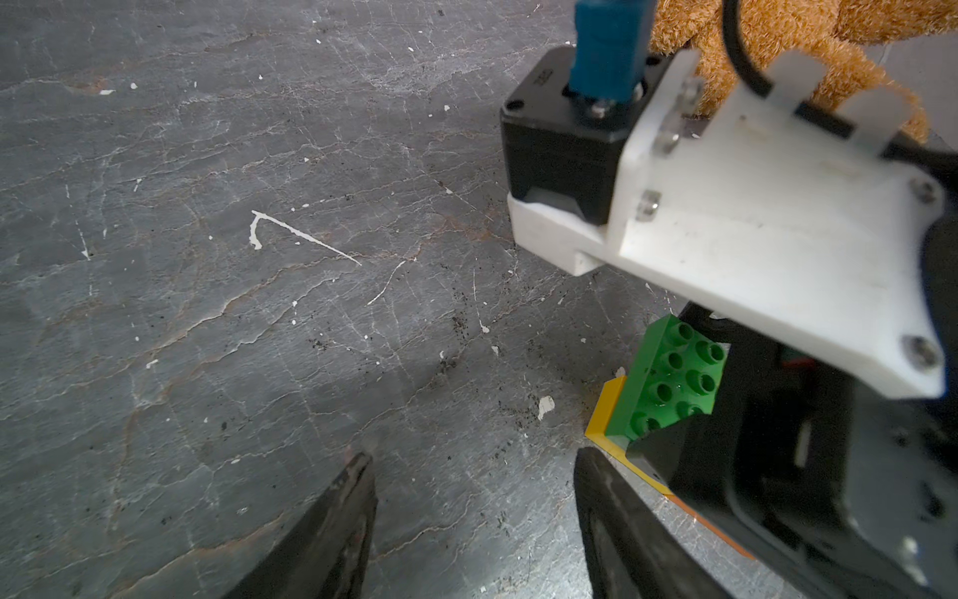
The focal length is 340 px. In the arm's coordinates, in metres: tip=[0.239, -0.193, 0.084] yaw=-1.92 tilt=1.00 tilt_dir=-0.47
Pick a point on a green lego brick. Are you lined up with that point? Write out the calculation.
Green lego brick: pixel (673, 379)
Spot straight below the gripper: (449, 481)
Gap right in the picture: about 0.102 m
Gap up in the picture: about 0.039 m
Picture right, in the arm's axes = (cos(yaw), sin(yaw)) = (cos(-1.92), sin(-1.92)) = (-0.342, -0.940)
Picture up, in the arm's axes = (-sin(yaw), cos(yaw)) = (0.940, -0.342)
Move = gap right * picture right + gap up * picture up = 0.102 * (-0.342, -0.940) + 0.039 * (0.940, -0.342) = (0.002, -0.109) m
Goal = tip + move = (0.239, -0.193) + (0.002, -0.109) = (0.241, -0.302) m
Length of the move = sqrt(0.002^2 + (-0.109)^2) = 0.109 m
Lined up (within 0.02 m)? 0.109 >= 0.02, so no
